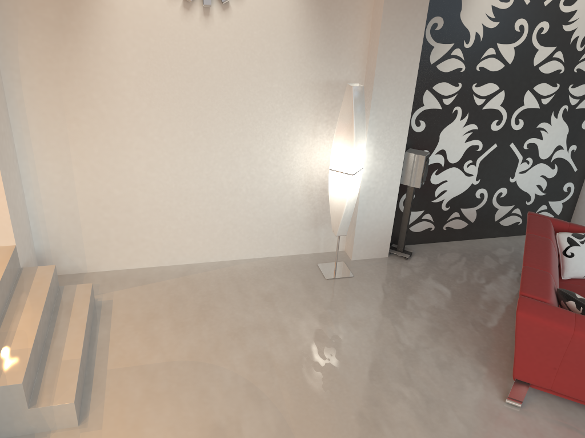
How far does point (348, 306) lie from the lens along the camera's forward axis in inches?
173

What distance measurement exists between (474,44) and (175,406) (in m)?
3.94

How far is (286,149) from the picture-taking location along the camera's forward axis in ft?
15.1

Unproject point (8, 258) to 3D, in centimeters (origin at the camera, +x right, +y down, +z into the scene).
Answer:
(-205, 29, 366)

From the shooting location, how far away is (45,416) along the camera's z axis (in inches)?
119

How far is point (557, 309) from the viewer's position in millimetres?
3265

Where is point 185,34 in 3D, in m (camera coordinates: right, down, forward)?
(-0.84, -1.44, 3.96)

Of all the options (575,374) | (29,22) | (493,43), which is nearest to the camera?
(575,374)

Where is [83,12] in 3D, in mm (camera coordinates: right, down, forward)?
(-1532, -1516, 3708)

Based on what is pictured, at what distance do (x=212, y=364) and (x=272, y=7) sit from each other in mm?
2795

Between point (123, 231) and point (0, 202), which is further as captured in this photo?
point (123, 231)

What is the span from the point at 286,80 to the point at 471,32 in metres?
1.75

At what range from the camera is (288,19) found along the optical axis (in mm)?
4103

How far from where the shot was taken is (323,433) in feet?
10.4

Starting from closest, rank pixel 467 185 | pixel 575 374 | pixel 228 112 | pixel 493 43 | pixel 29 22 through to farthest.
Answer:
pixel 575 374 < pixel 29 22 < pixel 228 112 < pixel 493 43 < pixel 467 185

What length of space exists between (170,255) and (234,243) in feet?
2.00

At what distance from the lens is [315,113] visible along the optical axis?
14.8ft

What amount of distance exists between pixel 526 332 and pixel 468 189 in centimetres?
231

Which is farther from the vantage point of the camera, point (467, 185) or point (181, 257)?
point (467, 185)

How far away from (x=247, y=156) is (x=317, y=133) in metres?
0.67

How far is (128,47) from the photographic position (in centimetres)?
389

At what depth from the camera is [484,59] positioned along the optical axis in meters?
4.71

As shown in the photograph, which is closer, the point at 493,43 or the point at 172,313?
the point at 172,313
